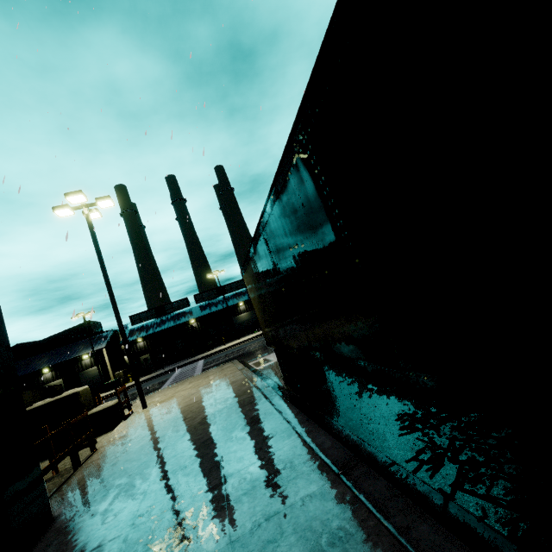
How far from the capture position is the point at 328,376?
306 inches

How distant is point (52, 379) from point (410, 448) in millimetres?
50558

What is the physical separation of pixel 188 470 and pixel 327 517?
2970mm

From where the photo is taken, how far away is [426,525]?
2.13 m

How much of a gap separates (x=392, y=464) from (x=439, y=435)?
31.6 inches

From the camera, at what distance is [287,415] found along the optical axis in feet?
17.4

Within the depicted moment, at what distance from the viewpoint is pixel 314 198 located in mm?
3090

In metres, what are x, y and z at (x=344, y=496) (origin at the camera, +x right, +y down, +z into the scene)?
(0.69, 2.21, 2.77)

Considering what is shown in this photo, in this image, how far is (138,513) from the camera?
12.7ft

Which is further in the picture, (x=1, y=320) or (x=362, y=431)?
(x=1, y=320)

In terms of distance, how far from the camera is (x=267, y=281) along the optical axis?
6.56 m

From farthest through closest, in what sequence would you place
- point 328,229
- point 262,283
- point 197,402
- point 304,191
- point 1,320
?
point 197,402 > point 262,283 > point 1,320 > point 304,191 > point 328,229

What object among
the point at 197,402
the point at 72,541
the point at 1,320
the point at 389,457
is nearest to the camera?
the point at 389,457

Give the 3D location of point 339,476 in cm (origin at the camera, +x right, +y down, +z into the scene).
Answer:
(70, 223, 306)

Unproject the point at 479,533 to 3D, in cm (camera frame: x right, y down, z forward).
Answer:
(158, 200, 215)

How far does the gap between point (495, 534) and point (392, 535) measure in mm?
757

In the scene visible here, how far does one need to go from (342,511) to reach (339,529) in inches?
7.3

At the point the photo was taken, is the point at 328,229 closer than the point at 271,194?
Yes

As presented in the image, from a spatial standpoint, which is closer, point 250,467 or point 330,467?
point 330,467

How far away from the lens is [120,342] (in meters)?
42.8

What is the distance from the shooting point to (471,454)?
306cm

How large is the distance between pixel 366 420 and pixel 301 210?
3.63 m

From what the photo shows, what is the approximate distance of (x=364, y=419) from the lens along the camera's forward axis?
467cm
